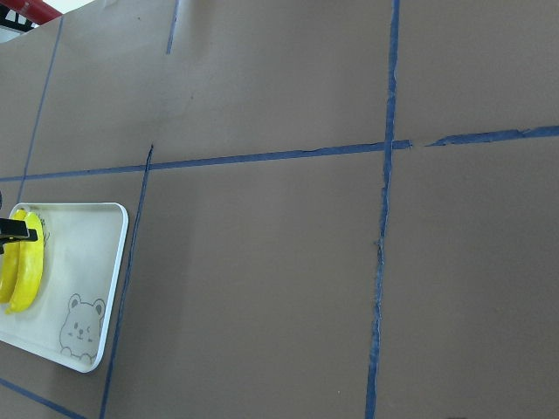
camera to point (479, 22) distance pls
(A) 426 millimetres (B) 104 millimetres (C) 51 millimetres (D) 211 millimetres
A
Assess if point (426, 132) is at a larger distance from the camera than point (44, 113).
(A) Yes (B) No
B
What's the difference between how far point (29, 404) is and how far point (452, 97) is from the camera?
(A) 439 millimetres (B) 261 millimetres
B
